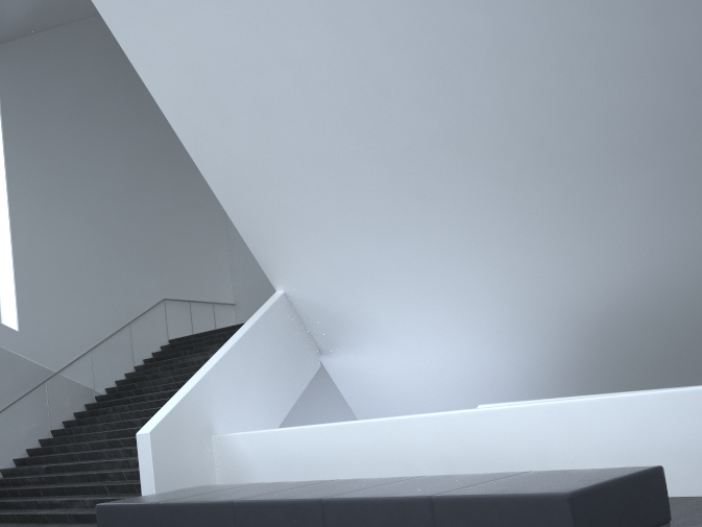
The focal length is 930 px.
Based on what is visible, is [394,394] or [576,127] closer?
[576,127]

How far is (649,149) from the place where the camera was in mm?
10598

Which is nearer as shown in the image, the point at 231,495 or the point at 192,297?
the point at 231,495

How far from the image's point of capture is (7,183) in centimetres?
2019

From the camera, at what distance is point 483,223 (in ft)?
43.6

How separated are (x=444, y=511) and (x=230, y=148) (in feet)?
31.1

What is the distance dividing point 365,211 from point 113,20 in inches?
187

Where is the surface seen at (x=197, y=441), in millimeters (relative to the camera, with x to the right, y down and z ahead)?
(-2355, 2739, 14026)

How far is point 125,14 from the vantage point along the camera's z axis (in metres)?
13.5

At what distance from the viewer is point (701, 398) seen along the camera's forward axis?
932cm

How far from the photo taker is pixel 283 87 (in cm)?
1306

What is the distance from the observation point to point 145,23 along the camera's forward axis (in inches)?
530

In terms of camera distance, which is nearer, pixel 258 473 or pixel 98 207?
pixel 258 473

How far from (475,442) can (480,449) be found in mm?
101

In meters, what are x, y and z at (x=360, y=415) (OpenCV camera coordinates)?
(0.22, 3.64, 21.95)

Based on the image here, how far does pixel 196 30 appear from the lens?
1301 centimetres

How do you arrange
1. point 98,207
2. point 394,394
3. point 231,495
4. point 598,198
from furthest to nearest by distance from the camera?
point 98,207, point 394,394, point 598,198, point 231,495

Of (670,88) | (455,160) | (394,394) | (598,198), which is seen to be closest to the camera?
(670,88)

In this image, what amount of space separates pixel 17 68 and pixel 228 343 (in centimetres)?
956

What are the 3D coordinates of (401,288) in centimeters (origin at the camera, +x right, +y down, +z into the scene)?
(86, 44, 1599)

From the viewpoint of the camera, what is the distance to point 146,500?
957cm

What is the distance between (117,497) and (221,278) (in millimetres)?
13575

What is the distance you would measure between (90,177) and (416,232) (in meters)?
11.3
